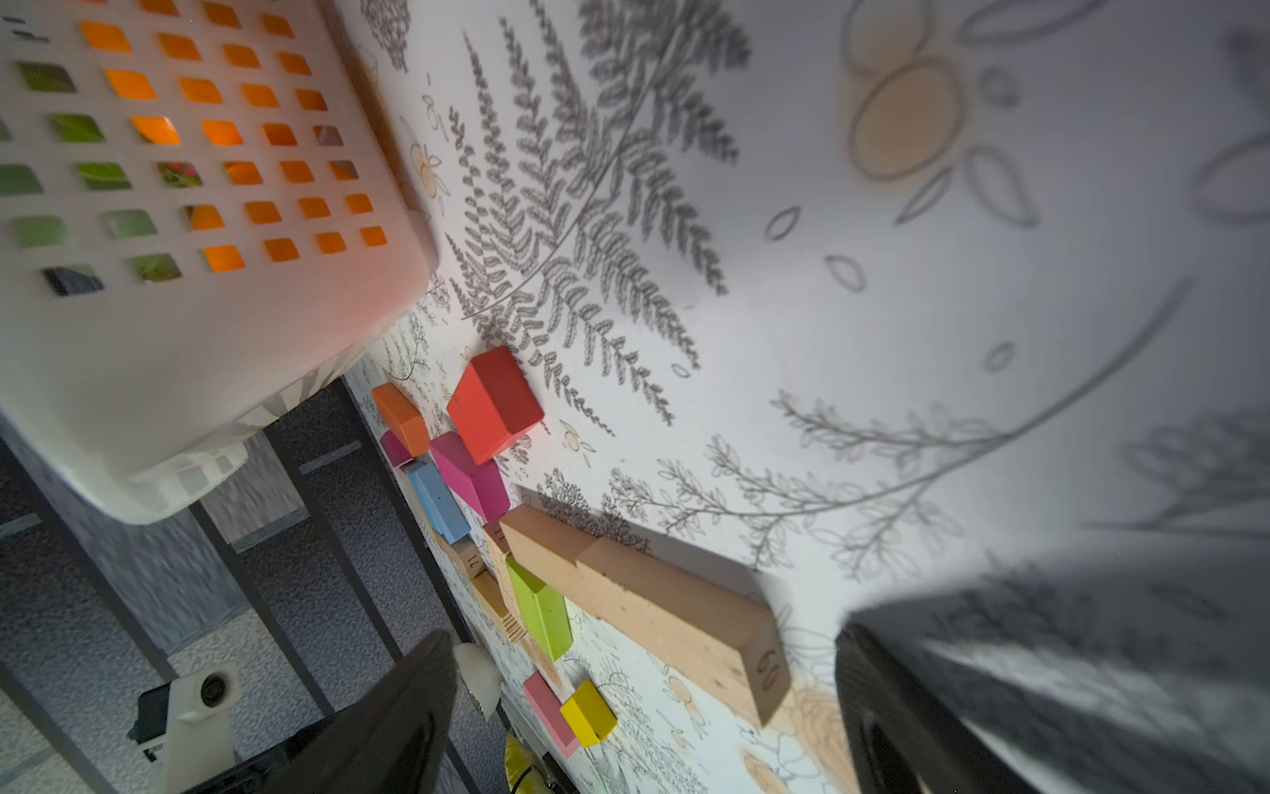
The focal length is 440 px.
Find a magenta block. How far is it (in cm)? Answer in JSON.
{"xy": [540, 693], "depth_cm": 37.5}
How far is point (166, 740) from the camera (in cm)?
29.8
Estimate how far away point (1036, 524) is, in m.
0.062
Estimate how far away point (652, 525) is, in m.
0.140
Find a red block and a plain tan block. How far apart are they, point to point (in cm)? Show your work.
Red block: at (496, 409), depth ≈ 15.8 cm
Plain tan block: at (694, 624), depth ≈ 11.6 cm
Offset in the image plane ≈ 8.3 cm
Depth offset = 15.8 - 11.6 = 4.2 cm
Distance = sqrt(offset in the image plane^2 + depth offset^2) = sqrt(8.3^2 + 4.2^2) = 9.3 cm
